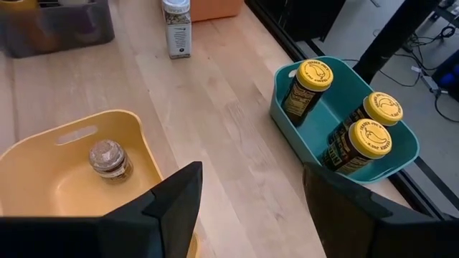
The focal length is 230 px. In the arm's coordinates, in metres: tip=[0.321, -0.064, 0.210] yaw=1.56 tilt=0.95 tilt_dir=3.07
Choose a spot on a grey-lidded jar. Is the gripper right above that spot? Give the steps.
Grey-lidded jar: at (110, 163)
Where the gripper would land: (224, 242)
Offset right in the image: about -0.136 m
Offset up in the image: about 0.070 m
Image right, in the arm's axes = (cos(yaw), sin(yaw)) = (cos(1.56), sin(1.56)) = (0.011, 1.000)
Image up, in the arm's axes = (-sin(yaw), cos(yaw)) = (-1.000, 0.011)
Move = offset right * image right + offset up * image up = -0.136 * (0.011, 1.000) + 0.070 * (-1.000, 0.011) = (-0.071, -0.135) m
Goal = tip + move = (0.321, -0.064) + (-0.071, -0.135) = (0.250, -0.199) m
Length of the move = sqrt((-0.071)^2 + (-0.135)^2) = 0.153 m
Lined up (within 0.02 m)? 0.153 >= 0.02, so no
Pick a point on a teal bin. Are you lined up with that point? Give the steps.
Teal bin: at (341, 99)
Where the gripper would land: (224, 242)
Offset right in the image: about 0.202 m
Offset up in the image: about 0.228 m
Image right, in the arm's axes = (cos(yaw), sin(yaw)) = (cos(1.56), sin(1.56)) = (0.011, 1.000)
Image up, in the arm's axes = (-sin(yaw), cos(yaw)) = (-1.000, 0.011)
Move = offset right * image right + offset up * image up = 0.202 * (0.011, 1.000) + 0.228 * (-1.000, 0.011) = (-0.226, 0.205) m
Goal = tip + move = (0.321, -0.064) + (-0.226, 0.205) = (0.095, 0.141) m
Length of the move = sqrt((-0.226)^2 + 0.205^2) = 0.305 m
Lined up (within 0.02 m)? 0.305 >= 0.02, so no
